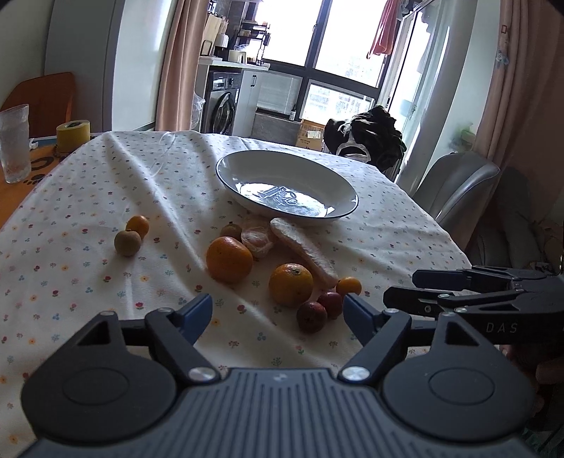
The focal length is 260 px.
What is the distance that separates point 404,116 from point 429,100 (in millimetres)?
670

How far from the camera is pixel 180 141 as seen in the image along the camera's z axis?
51.3 centimetres

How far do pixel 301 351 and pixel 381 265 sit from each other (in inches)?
6.86

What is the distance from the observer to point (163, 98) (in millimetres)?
1059

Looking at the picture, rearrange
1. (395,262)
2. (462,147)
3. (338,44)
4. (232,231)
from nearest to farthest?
(232,231) → (395,262) → (462,147) → (338,44)

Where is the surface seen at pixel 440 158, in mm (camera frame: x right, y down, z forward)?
(863, -412, 1170)

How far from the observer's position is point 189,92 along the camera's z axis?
1178mm

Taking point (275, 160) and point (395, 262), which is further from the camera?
point (275, 160)

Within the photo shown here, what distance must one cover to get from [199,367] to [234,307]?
150 millimetres

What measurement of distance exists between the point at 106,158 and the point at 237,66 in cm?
176.3

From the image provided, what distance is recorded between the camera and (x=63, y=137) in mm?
367

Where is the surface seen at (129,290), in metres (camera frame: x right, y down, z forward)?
(-0.130, 0.049, 0.199)

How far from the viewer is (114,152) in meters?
0.390

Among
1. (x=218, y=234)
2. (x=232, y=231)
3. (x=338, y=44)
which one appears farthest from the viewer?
(x=338, y=44)

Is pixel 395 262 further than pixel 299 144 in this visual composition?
No

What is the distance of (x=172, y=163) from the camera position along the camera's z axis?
41.1 cm

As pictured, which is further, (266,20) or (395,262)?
(266,20)

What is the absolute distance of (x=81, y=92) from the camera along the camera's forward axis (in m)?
0.716

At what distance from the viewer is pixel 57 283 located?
0.175 metres

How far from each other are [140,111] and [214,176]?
906 mm

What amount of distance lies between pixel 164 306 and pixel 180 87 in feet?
4.181

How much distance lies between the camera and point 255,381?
0.057m

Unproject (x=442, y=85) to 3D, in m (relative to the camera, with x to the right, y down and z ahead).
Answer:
(0.861, -0.791, 1.016)
